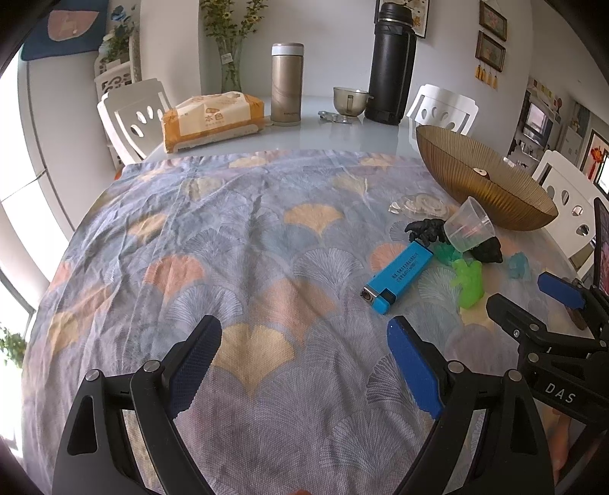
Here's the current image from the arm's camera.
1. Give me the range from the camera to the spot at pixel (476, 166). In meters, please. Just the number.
0.332
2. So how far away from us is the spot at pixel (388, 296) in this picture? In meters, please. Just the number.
0.151
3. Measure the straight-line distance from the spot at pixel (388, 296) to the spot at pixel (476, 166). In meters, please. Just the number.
0.383
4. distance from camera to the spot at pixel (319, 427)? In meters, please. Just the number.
0.100
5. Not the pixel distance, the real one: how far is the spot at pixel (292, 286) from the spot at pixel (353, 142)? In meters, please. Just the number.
0.343
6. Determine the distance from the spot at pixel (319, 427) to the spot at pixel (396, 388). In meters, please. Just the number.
0.051
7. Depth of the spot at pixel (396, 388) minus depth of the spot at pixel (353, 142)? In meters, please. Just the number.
-0.281
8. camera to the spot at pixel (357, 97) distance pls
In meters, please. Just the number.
0.518
